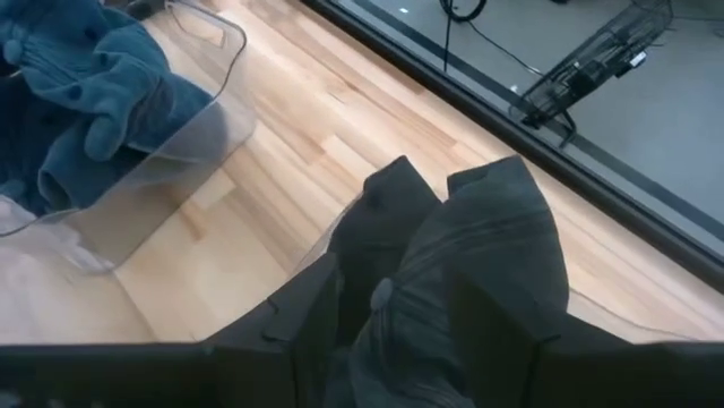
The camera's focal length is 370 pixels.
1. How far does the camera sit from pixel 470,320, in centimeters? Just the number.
8.7
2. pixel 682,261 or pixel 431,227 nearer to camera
pixel 431,227
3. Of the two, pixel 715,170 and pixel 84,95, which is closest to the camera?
pixel 84,95
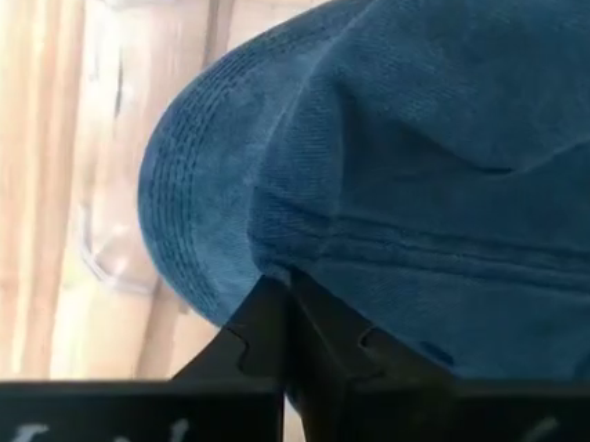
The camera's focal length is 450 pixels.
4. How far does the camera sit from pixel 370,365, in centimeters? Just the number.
6.5
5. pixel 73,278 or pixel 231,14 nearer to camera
pixel 231,14
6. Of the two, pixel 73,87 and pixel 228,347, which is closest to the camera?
pixel 228,347
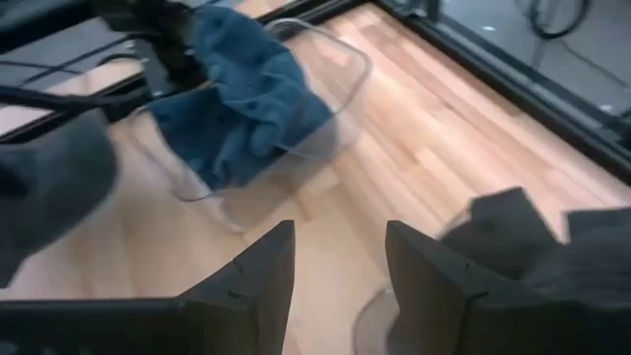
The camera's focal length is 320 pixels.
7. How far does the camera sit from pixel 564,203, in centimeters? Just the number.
34.2
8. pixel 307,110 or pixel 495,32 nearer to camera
pixel 307,110
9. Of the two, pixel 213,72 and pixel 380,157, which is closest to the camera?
pixel 213,72
